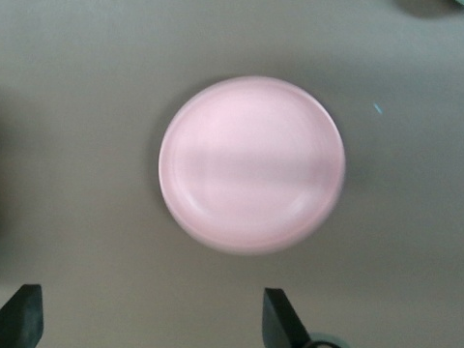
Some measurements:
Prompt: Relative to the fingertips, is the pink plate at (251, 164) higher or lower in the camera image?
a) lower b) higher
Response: b

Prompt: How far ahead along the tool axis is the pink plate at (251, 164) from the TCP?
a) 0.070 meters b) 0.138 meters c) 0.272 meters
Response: c

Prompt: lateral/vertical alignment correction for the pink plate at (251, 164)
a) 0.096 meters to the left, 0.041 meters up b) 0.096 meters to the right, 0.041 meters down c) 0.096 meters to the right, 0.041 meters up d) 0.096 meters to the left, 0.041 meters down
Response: c

